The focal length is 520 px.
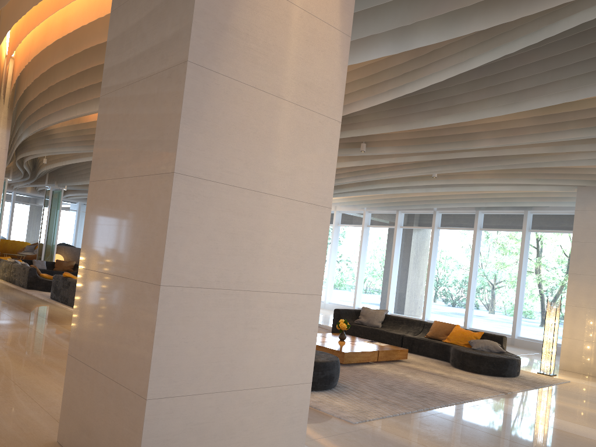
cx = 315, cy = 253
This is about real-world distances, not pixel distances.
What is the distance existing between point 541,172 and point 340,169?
172 inches

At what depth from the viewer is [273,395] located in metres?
3.43

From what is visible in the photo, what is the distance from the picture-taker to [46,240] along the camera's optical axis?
21253 mm

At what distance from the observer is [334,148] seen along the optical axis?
3.68 metres

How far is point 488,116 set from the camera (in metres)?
6.31

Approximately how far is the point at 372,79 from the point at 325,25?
2.69 meters

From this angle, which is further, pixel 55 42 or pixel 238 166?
pixel 55 42

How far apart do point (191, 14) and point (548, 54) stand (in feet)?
12.9

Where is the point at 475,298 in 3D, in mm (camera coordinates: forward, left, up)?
(14353, -4447, -1251)

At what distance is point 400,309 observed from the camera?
1616 centimetres

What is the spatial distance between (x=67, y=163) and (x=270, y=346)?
13.2 meters

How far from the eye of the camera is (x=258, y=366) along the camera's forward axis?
10.9 ft

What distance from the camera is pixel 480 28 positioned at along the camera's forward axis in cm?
418

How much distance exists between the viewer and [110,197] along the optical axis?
344cm

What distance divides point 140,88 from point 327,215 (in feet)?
4.85

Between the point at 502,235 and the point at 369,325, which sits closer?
the point at 369,325

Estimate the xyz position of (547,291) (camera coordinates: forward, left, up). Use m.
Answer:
(12.97, -5.82, -0.97)

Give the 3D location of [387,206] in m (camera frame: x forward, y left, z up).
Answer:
(16.46, -2.30, 1.50)

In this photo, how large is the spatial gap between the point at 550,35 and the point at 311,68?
2093 millimetres

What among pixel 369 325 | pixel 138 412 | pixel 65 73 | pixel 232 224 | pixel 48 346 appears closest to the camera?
pixel 138 412

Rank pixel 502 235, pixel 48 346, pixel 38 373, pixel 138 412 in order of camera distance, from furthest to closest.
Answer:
pixel 502 235 > pixel 48 346 > pixel 38 373 > pixel 138 412

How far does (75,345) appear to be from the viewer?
362cm
